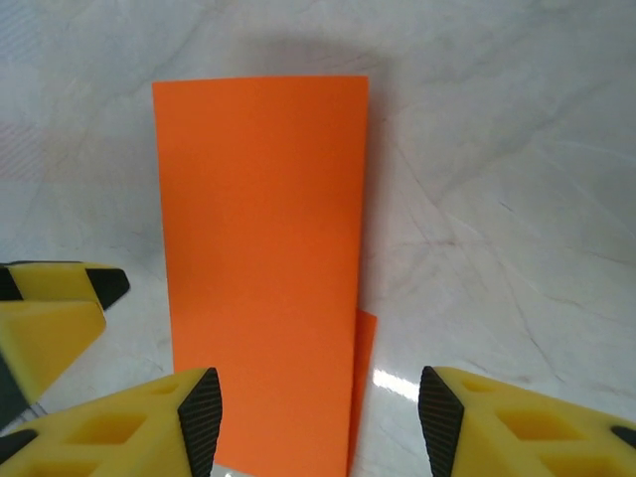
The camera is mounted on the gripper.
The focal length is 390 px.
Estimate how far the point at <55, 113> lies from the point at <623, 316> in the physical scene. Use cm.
About 46.8 centimeters.
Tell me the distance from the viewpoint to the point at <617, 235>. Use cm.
It's roughly 11.8 centimeters from the lens.
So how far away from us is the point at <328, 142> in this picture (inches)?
About 6.2 inches from the camera.
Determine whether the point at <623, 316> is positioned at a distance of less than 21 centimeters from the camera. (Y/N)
Y.
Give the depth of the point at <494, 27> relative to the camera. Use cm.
13.4 centimeters from the camera.
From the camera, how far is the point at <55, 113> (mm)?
Approximately 386 millimeters.
